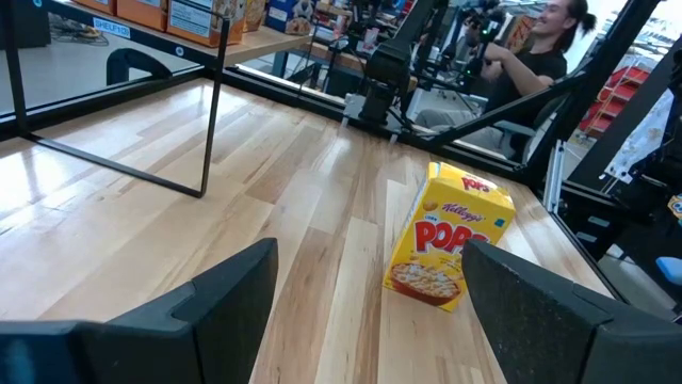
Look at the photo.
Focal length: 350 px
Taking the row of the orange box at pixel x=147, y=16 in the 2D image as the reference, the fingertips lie below it.
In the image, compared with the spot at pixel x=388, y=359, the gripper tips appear higher.
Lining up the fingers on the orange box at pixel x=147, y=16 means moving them 18.4 cm left and 10.1 cm up.
